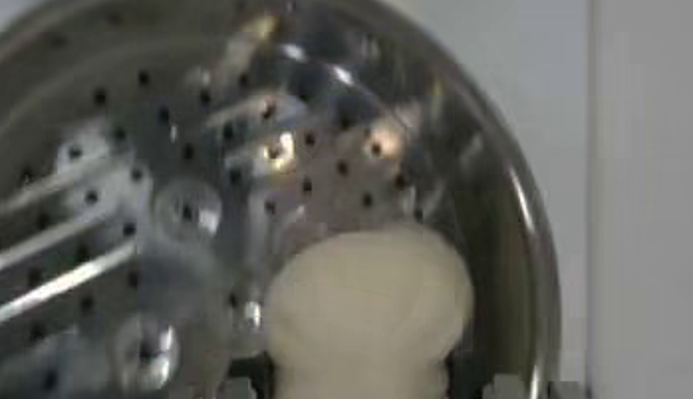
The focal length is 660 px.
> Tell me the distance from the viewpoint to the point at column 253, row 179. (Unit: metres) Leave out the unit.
0.356
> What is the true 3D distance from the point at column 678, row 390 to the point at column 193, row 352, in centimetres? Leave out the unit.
38.2
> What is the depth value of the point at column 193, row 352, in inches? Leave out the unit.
12.8
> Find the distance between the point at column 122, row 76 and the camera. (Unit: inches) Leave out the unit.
13.5
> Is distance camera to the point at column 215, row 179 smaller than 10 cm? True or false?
false
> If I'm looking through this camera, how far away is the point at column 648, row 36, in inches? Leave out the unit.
23.8
